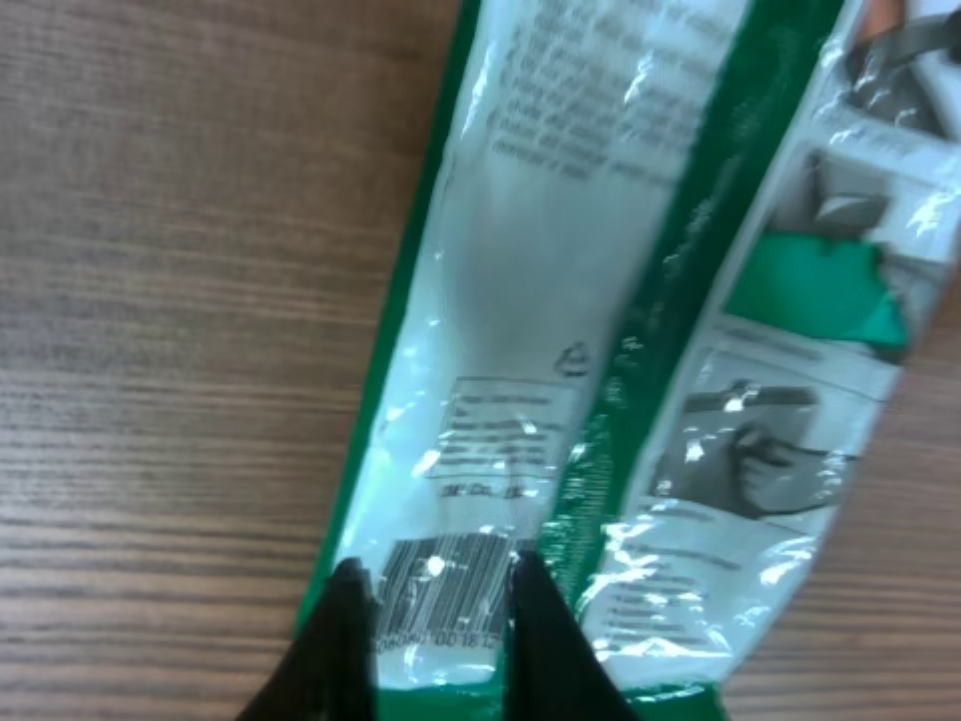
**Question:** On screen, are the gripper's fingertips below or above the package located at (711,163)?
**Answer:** The gripper's fingertips appear below the package located at (711,163) in the image.

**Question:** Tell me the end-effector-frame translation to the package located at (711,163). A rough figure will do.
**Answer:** Move the gripper 0.05 m to the right, 0.05 m up and 0.06 m forward.

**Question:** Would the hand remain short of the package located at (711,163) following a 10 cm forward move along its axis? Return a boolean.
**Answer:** false

